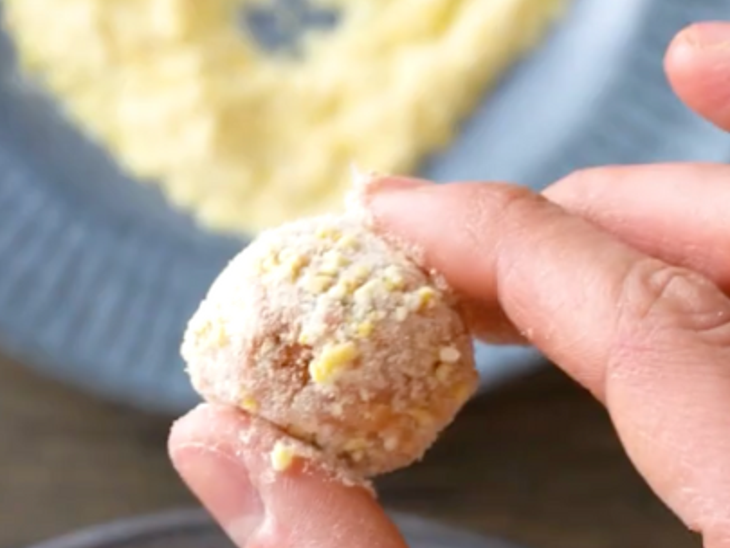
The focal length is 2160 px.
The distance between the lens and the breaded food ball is 23 centimeters.
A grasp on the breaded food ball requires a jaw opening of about 3 centimeters.
